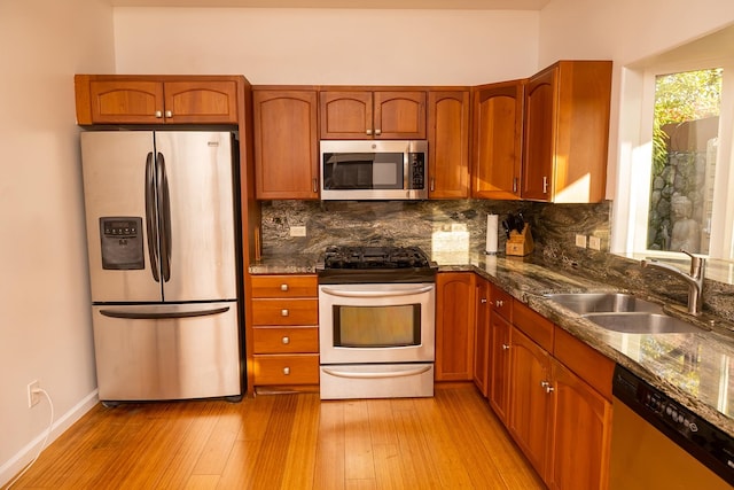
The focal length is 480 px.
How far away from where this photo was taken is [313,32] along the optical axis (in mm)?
3588

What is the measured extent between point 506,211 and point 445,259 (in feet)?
2.55

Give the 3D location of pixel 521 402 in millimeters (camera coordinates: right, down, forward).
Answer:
(791, 806, 2441)

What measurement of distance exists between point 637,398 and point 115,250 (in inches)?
112

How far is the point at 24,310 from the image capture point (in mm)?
2512

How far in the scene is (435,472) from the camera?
7.91 ft

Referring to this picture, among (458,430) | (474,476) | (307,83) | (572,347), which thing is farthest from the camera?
(307,83)

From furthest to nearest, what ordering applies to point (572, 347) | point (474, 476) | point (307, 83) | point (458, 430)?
point (307, 83) → point (458, 430) → point (474, 476) → point (572, 347)

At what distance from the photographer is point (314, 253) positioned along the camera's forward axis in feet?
12.2

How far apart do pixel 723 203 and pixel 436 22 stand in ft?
7.66

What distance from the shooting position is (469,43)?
3674 millimetres

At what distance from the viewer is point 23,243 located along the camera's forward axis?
250 centimetres

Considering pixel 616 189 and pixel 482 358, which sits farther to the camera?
pixel 482 358

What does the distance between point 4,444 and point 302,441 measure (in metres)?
1.48

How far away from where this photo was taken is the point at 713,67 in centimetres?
233

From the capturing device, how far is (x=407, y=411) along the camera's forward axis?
306cm

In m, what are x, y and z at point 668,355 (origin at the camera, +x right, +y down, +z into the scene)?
(0.98, 0.36, 1.56)

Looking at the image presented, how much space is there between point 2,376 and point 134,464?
78cm

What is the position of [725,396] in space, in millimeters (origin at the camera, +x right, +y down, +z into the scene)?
(944, 399, 1254)

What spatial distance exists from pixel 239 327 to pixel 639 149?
8.67 ft

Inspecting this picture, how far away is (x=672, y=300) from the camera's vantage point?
2229mm

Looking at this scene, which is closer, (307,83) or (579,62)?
(579,62)

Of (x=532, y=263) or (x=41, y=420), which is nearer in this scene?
(x=41, y=420)
